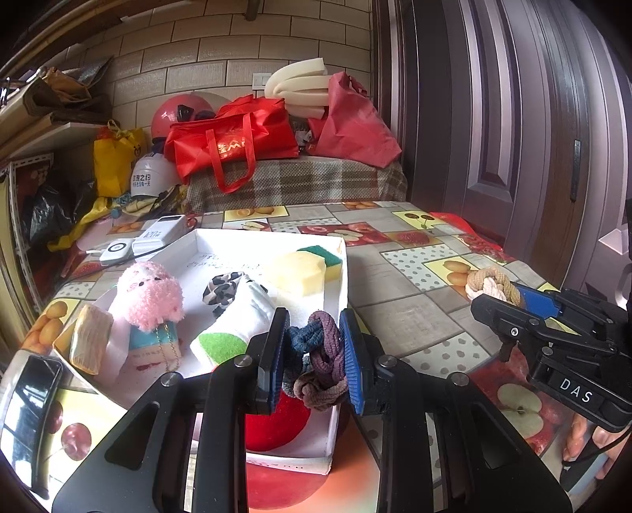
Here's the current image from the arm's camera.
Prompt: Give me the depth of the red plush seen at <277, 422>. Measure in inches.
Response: The red plush seen at <277, 422> sits about 4.3 in away.

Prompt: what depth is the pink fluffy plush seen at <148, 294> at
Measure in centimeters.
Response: The depth is 16.1 cm.

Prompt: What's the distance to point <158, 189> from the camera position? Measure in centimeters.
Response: Somewhere near 68.6 cm.

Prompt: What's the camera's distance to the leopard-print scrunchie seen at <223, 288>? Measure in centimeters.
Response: It's roughly 23.4 cm from the lens.

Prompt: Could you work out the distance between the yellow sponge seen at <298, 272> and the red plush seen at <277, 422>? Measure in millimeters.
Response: Best guess: 154 mm.

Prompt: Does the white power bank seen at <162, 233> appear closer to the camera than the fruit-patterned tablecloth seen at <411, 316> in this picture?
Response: No

